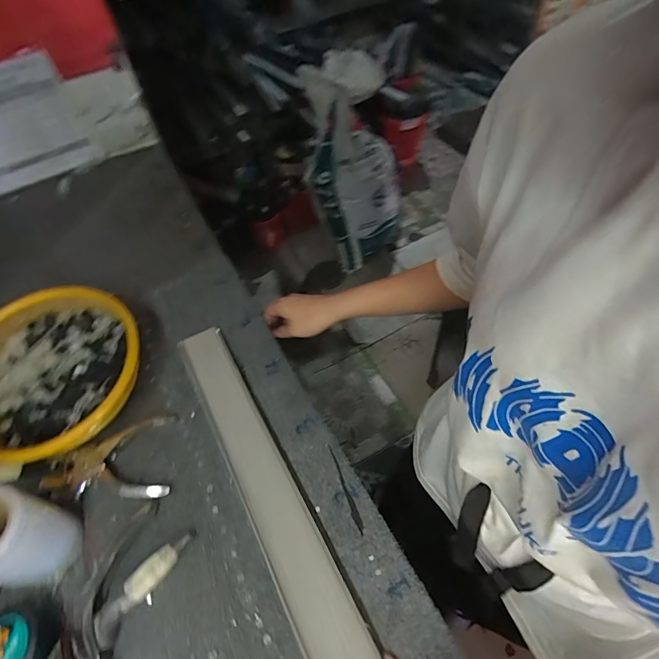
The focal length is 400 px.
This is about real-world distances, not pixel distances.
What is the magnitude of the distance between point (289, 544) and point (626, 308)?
1.215 ft

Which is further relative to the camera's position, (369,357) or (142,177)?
(369,357)

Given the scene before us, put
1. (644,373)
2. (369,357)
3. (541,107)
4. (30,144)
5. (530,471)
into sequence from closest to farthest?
(644,373) → (541,107) → (530,471) → (30,144) → (369,357)

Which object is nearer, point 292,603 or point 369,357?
point 292,603

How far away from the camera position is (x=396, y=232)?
1916 millimetres

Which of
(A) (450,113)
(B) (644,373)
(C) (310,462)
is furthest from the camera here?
(A) (450,113)

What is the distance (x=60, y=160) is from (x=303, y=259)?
112.3 cm

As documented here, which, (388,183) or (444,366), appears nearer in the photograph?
(444,366)

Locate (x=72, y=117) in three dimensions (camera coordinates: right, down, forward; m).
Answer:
(-0.535, -0.441, 0.839)

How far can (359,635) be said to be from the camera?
1.202ft

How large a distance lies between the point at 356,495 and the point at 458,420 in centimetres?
17.5

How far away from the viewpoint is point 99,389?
510 mm

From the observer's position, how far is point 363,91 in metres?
1.477

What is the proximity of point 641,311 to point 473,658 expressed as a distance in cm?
125.9

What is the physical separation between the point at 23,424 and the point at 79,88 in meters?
0.693

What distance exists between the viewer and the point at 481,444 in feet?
1.103

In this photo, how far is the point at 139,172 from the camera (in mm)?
920

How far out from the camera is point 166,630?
38.5cm

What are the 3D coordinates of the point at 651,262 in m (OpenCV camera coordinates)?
(0.144, -0.030, 0.184)

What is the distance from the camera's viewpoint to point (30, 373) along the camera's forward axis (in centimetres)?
52.6

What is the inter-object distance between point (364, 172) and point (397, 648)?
1512mm

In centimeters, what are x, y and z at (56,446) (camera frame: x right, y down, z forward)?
(-30.6, 13.1, 44.4)

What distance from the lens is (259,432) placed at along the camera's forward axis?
1.615 feet
